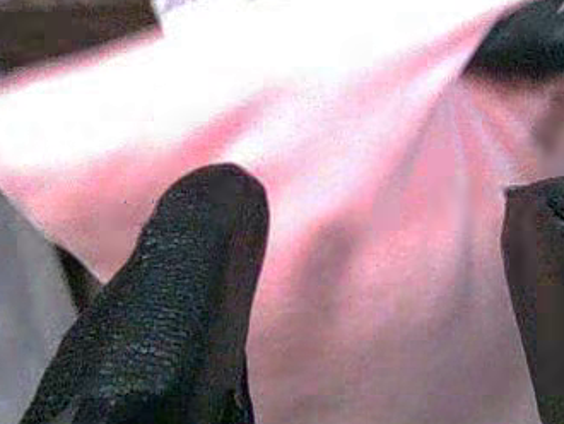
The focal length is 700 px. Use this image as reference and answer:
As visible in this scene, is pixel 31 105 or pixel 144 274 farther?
pixel 31 105

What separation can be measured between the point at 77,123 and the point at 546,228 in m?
0.170

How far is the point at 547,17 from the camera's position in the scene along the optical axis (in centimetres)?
20.0

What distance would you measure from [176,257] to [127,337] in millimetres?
11

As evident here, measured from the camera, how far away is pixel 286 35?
0.713ft

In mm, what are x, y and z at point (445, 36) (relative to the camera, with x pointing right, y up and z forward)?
(50, 53, 206)

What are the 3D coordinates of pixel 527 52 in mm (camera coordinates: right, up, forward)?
(78, 50, 212)

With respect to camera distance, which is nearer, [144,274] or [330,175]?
[144,274]

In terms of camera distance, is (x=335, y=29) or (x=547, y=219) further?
(x=335, y=29)

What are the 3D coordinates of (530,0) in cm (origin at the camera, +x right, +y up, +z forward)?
(7.4, 6.2, 19.7)

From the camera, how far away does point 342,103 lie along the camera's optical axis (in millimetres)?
215

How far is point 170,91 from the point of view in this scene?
0.718ft

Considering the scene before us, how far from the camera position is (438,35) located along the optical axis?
0.206m

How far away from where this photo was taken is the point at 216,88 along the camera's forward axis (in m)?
0.216

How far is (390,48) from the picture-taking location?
0.209 meters

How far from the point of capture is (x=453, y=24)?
204 mm

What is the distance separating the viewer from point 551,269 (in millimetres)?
85

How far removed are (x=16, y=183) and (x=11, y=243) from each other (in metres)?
0.146

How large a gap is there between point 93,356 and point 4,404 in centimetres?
37.1

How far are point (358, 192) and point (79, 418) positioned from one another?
172 mm

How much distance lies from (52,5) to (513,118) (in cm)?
24.0
